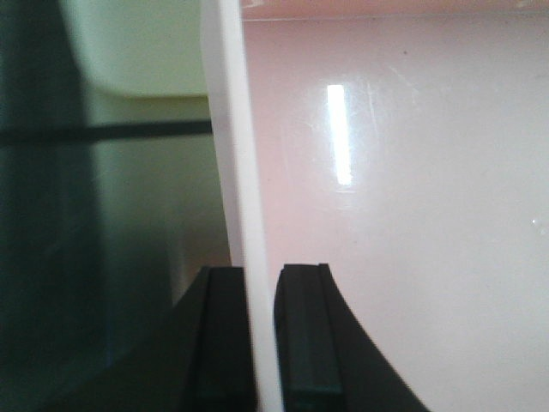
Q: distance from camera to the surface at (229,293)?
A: 9.3 cm
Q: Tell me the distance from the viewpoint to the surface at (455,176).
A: 19.9 cm
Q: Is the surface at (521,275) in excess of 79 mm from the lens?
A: yes
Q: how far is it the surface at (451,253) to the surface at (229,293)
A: 13.6 cm
